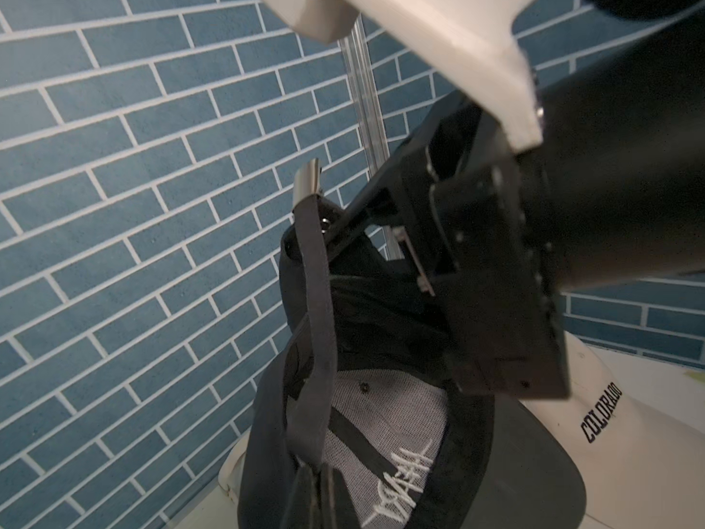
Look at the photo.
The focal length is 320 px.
### How far into the scene is pixel <97, 384>, counting from the camera?
15.0 in

### More than 40 in between the camera and pixel <225, 190>? Return a boolean.
false

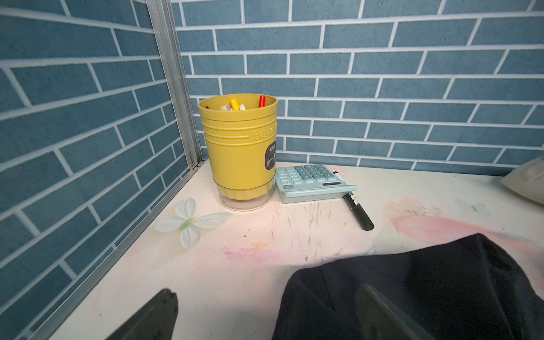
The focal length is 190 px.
### How far into the scene is pixel <143, 16>, counting from the camera?
14.0 in

### More than 20 in between the camera and the teal calculator at <312, 182>? Return a boolean.
false

